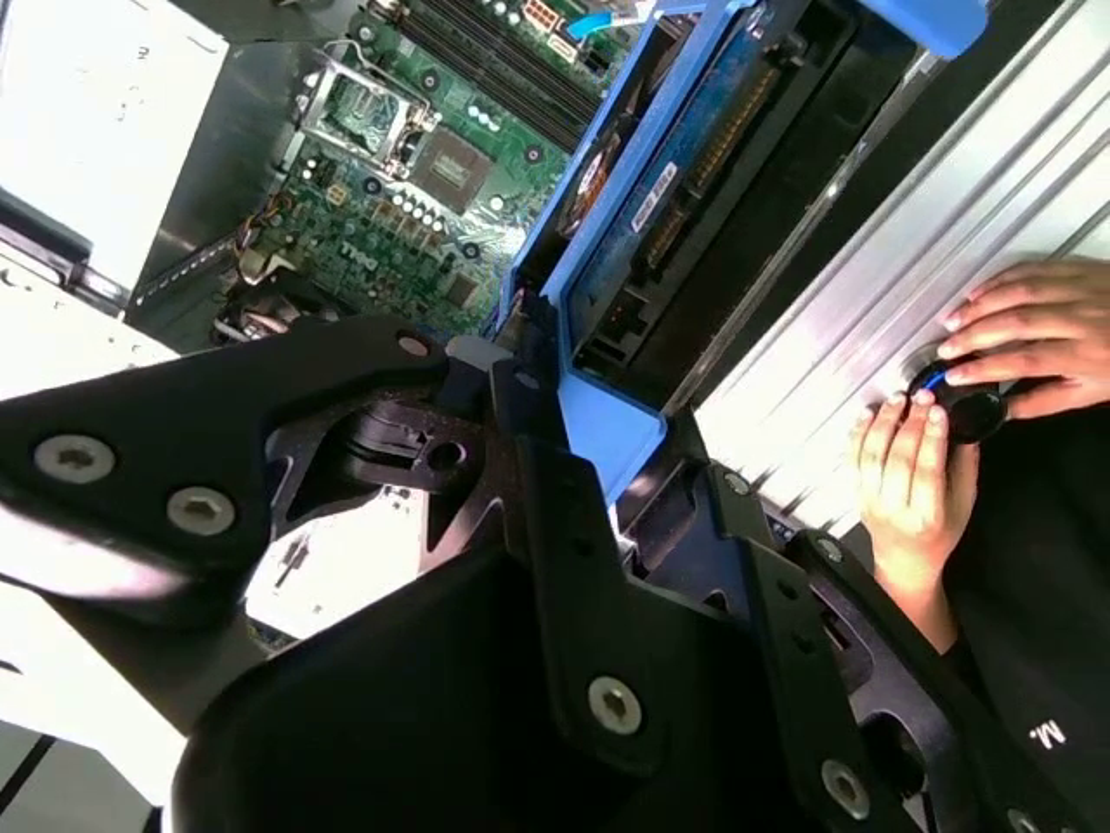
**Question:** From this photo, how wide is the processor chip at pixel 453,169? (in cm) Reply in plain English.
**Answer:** The real width of the processor chip at pixel 453,169 is roughly 4.2 cm.

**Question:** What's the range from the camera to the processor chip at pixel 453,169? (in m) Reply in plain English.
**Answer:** The processor chip at pixel 453,169 is at a depth of 0.432 m.

